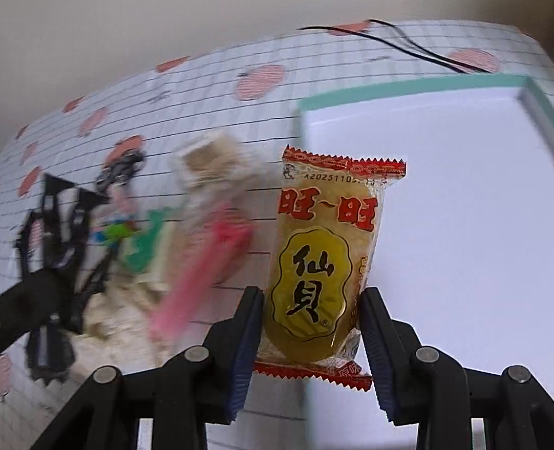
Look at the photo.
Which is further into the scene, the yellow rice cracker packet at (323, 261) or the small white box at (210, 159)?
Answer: the small white box
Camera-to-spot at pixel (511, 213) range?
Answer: 18.1cm
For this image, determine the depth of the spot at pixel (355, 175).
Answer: 10.7cm
